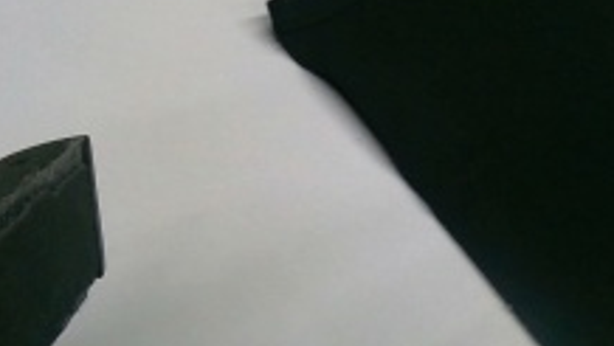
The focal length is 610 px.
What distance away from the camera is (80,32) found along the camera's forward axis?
24.7 centimetres

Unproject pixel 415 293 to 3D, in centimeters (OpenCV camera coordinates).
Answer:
(3.5, 3.8, 19.6)

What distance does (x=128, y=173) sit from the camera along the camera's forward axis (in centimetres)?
20.7

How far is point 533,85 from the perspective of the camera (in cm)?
27.3

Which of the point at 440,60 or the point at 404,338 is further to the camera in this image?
the point at 440,60

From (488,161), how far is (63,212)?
185 millimetres

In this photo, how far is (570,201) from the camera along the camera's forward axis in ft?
0.757

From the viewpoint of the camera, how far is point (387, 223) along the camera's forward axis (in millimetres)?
212

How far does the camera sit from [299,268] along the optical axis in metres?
0.195

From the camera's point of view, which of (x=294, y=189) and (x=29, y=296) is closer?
(x=29, y=296)

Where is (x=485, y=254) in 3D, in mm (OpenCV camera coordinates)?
(61, 28, 208)

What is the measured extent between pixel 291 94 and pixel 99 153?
0.077 meters

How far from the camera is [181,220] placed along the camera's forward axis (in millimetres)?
199

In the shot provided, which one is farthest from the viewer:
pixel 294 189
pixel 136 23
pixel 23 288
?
pixel 136 23

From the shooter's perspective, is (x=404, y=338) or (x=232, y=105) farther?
(x=232, y=105)

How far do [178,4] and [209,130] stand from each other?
0.254 feet

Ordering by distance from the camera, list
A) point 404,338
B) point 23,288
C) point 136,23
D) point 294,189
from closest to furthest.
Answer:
1. point 23,288
2. point 404,338
3. point 294,189
4. point 136,23

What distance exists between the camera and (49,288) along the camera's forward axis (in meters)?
0.080

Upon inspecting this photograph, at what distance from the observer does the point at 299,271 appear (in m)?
0.194

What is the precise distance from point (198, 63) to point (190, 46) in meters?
0.011

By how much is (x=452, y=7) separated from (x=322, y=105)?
0.350 ft

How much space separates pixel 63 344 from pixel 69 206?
99mm

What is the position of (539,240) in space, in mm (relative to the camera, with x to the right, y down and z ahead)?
(83, 24, 215)
